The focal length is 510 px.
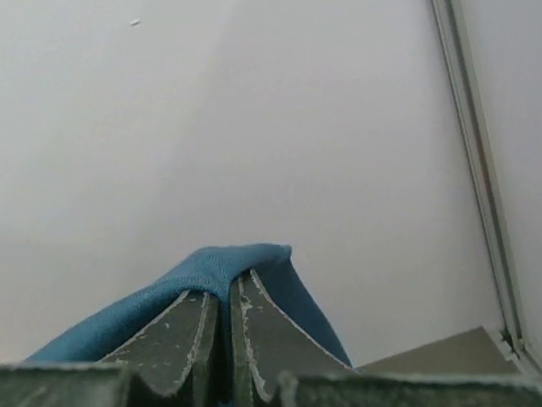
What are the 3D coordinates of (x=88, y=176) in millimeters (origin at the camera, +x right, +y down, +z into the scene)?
(-276, -42, 759)

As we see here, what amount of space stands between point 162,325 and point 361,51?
0.683 meters

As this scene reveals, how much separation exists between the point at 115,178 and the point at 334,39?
14.85 inches

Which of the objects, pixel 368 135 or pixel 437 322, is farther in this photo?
pixel 437 322

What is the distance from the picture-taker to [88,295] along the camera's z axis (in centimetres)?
85.1

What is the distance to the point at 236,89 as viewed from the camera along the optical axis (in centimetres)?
72.4

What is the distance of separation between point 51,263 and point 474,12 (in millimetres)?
722

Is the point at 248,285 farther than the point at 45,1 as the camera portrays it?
No

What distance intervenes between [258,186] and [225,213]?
0.069m

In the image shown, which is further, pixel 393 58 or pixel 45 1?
pixel 393 58

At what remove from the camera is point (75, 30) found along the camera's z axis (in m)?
0.668

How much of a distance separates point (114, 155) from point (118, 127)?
0.043 meters

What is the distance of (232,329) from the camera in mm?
94

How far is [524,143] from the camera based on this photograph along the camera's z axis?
65.9 cm

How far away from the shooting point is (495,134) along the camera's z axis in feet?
2.405

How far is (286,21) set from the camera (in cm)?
69.1

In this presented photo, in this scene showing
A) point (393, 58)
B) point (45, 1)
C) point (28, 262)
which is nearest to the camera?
point (45, 1)

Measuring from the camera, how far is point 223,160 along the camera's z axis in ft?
2.525

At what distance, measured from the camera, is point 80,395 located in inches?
1.25

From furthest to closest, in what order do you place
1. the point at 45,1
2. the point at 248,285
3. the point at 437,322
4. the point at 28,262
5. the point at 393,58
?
the point at 437,322 > the point at 28,262 > the point at 393,58 > the point at 45,1 > the point at 248,285

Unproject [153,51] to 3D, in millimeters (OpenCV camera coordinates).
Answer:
(-161, -208, 691)

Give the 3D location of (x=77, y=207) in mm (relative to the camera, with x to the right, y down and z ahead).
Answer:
(-300, 6, 780)

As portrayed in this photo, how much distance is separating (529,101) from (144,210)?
1.787ft
